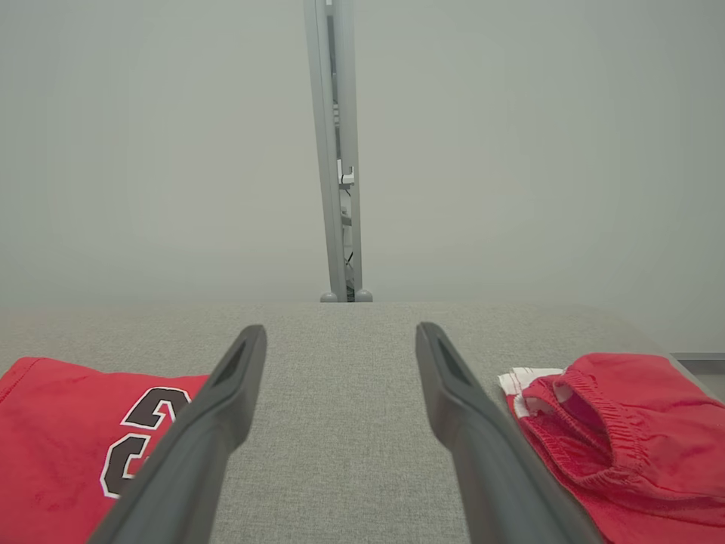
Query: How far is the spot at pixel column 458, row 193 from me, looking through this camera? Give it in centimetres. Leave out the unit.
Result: 74.6
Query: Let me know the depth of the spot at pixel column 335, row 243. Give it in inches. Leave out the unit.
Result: 31.1
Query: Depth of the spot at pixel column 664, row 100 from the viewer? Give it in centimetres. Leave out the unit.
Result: 66.8
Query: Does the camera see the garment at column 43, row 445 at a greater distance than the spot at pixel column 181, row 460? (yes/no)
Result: Yes.
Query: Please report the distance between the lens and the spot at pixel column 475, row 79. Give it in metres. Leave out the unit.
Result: 0.672
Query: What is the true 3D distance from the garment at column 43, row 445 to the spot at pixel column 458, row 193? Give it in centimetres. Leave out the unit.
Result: 71.1
